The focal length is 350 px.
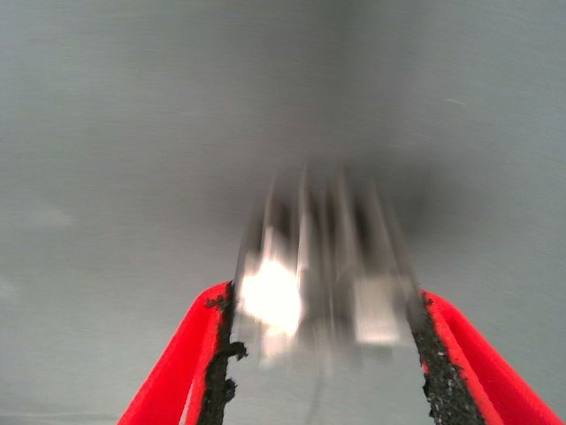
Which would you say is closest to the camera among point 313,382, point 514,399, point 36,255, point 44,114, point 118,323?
point 514,399

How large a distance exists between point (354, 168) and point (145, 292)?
4.82 inches

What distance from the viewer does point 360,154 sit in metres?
0.128

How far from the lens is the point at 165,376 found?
6.2 cm

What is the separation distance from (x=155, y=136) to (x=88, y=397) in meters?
0.215

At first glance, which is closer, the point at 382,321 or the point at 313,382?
the point at 382,321

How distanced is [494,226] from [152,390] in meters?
0.140

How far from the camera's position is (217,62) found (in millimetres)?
113

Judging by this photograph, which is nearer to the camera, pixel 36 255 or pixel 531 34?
pixel 531 34

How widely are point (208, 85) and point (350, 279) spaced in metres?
0.081

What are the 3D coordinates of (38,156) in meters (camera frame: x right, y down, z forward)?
(-0.100, -0.024, 0.136)

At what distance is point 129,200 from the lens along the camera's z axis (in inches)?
5.70

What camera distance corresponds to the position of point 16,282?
178 mm

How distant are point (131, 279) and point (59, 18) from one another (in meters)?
0.113

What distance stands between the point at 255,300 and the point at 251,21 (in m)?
0.084

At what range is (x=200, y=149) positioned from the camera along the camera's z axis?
5.11 inches

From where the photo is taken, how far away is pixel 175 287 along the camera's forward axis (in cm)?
17.3

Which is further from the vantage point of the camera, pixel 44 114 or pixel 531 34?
pixel 44 114

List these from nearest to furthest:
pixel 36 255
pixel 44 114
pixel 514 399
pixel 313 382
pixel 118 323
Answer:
pixel 514 399, pixel 44 114, pixel 36 255, pixel 118 323, pixel 313 382

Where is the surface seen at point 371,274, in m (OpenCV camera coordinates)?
(0.021, 0.014, 0.086)

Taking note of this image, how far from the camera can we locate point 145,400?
5.9 cm

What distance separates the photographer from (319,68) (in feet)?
0.369

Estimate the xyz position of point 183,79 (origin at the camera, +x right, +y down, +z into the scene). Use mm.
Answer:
(-36, -47, 117)
